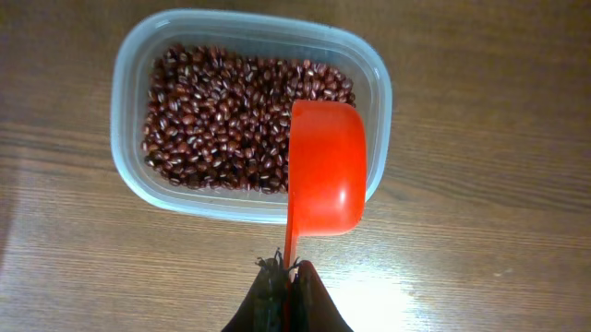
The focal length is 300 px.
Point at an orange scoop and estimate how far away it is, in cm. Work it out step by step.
Location: (327, 136)
Edge pixels: (324, 235), (330, 101)
Size in the image = sqrt((330 - 324)**2 + (235 - 101)**2) = 134 px
Physical size ~ 4.8 cm
Distance = focal length * physical size / size in the image = 300 * 4.8 / 134 = 10.7 cm
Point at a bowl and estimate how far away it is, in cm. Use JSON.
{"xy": [251, 33], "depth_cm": 17.6}
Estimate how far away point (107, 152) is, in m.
0.240
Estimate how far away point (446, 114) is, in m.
0.259
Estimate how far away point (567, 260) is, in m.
0.277
